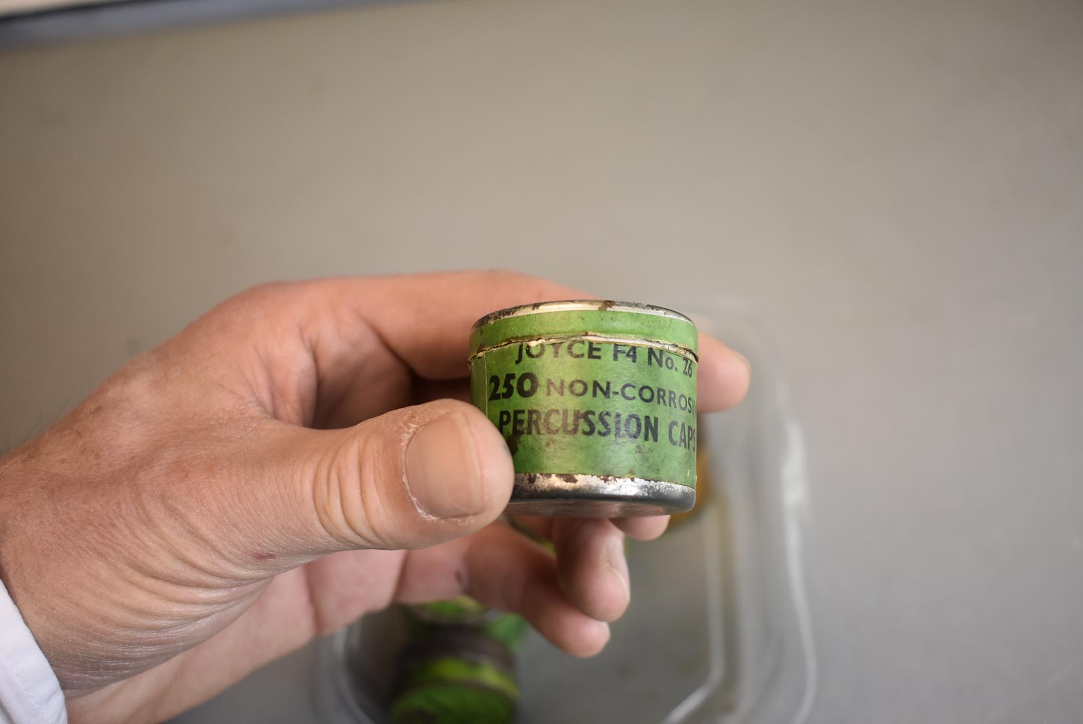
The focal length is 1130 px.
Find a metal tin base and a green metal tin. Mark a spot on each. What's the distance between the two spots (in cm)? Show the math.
Metal tin base: at (596, 497), depth ≈ 18.8 cm
Green metal tin: at (591, 403), depth ≈ 18.9 cm
Difference in the image plane ≈ 1.5 cm
Depth difference = 18.9 - 18.8 = 0.1 cm
Total distance = √(difference in the image plane² + depth difference²) = √(1.5² + 0.1²) = 1.5 cm
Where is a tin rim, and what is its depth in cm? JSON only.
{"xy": [581, 308], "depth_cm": 19.0}
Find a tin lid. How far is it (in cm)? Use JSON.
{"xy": [585, 324], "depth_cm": 19.0}
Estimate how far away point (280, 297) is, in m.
0.239
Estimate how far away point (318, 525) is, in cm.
18.5
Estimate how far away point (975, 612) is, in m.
0.274
